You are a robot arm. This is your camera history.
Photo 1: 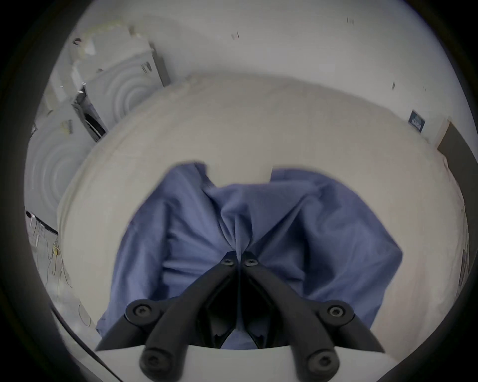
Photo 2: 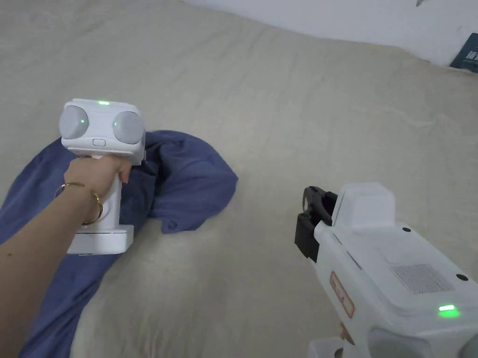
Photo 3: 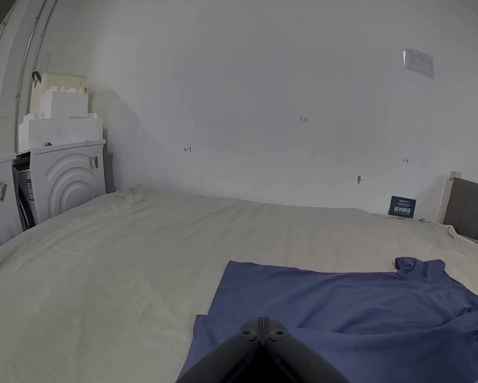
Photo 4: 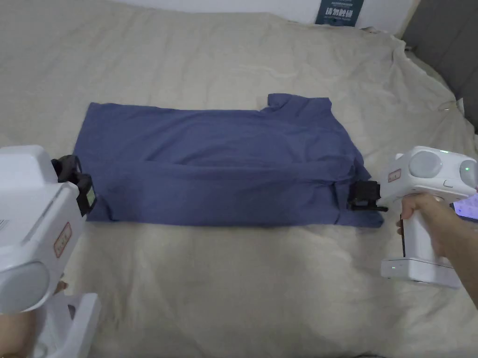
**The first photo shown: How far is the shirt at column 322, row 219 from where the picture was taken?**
About 0.132 m.

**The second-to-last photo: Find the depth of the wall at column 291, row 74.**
About 1.026 m.

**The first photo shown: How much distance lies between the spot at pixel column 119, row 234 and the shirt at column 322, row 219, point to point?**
About 0.297 m.

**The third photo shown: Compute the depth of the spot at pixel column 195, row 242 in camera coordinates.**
About 0.602 m.

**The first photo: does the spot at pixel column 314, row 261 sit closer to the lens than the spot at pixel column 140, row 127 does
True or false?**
True.

